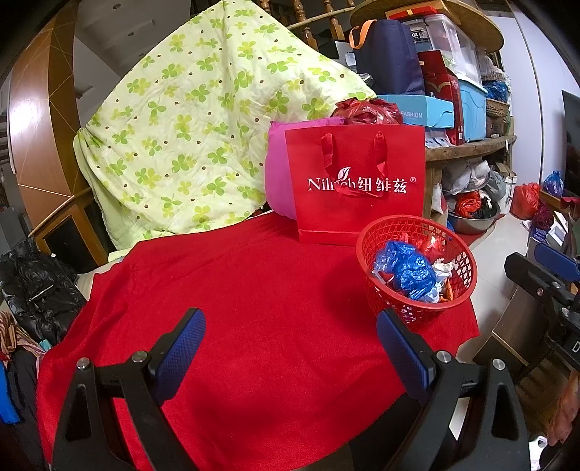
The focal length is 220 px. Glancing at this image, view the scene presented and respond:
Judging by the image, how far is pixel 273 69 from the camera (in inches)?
26.87

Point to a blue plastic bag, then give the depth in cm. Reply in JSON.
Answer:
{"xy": [409, 268], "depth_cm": 29.3}

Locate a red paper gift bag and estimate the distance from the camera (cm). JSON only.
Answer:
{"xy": [355, 188], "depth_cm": 52.4}

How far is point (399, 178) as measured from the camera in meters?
0.468

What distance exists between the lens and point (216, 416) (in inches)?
11.27

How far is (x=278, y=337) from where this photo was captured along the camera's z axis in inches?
16.17

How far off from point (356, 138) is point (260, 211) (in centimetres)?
68.6

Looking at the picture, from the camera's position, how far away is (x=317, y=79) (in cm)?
63.6

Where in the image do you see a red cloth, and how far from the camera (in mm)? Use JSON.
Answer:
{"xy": [235, 308], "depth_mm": 502}

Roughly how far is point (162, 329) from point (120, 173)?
2.804 feet

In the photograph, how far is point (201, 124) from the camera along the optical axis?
0.936 m

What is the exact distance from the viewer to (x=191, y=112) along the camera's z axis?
892mm

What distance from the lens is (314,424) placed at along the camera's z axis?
0.257m

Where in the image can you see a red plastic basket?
(366, 254)

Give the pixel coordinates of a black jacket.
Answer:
[39, 290]

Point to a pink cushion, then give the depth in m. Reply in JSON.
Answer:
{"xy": [278, 181], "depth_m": 0.764}

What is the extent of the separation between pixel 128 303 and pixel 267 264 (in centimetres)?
50.2

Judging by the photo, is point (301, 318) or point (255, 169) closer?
point (301, 318)

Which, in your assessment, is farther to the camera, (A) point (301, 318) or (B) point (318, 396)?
(A) point (301, 318)

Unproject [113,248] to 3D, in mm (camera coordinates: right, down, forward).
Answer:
(-976, 0, 950)

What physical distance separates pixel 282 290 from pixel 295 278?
0.047m

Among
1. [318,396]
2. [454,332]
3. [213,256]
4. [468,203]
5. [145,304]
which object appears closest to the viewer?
[318,396]

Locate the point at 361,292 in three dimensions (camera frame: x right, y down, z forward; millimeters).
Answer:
(157, 96, 462)
